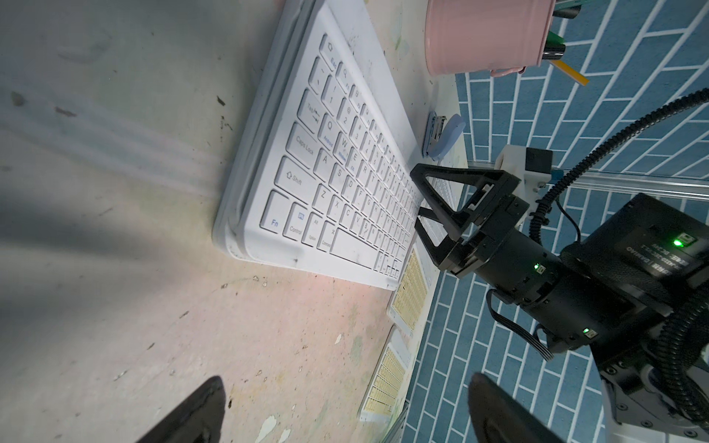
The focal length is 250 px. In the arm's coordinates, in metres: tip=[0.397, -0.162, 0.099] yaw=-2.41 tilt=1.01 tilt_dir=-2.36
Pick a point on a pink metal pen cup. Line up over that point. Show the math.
Pink metal pen cup: at (482, 34)
Where the gripper would land: (219, 299)
Error right in the image ~ 0.281 m
Error up in the image ~ 0.156 m
Image right, in the arm's axes = (cos(yaw), sin(yaw)) = (cos(-2.41), sin(-2.41)) = (-0.744, -0.668)
Image up, in the arm's axes = (-sin(yaw), cos(yaw)) = (0.668, -0.744)
Move = error right * image right + error up * image up = 0.281 * (-0.744, -0.668) + 0.156 * (0.668, -0.744) = (-0.105, -0.304) m
New position = tip + move = (0.397, -0.162) + (-0.105, -0.304) = (0.292, -0.466) m
Distance to move = sqrt((-0.105)**2 + (-0.304)**2) = 0.322 m
Lined up before the move (within 0.02 m)? 0.322 >= 0.02, so no
